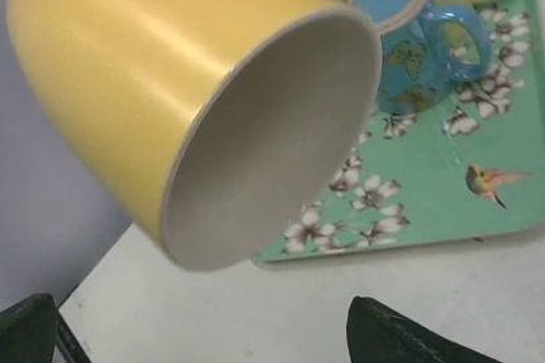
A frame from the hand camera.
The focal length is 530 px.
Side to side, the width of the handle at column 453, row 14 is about 4.8 cm.
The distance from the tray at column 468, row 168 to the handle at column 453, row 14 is 13.6 cm.
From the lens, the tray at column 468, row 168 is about 48.6 cm away.
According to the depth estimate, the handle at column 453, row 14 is 46.2 cm from the camera.
